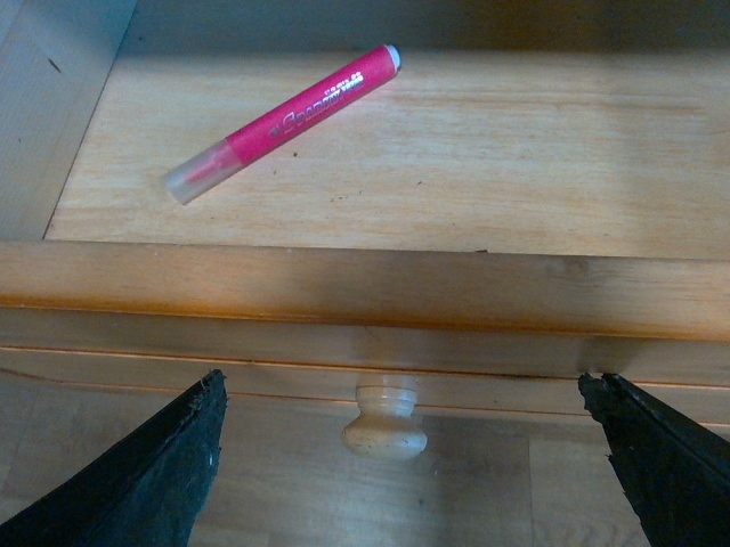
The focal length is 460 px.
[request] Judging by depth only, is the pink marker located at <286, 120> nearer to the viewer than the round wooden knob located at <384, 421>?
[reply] no
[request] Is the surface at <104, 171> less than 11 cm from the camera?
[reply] no
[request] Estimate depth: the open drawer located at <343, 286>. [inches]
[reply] approximately 3.1 in
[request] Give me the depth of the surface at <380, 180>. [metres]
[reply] approximately 0.215 m
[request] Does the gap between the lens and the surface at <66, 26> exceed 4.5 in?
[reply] yes
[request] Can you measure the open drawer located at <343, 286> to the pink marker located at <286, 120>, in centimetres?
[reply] approximately 15.9 cm
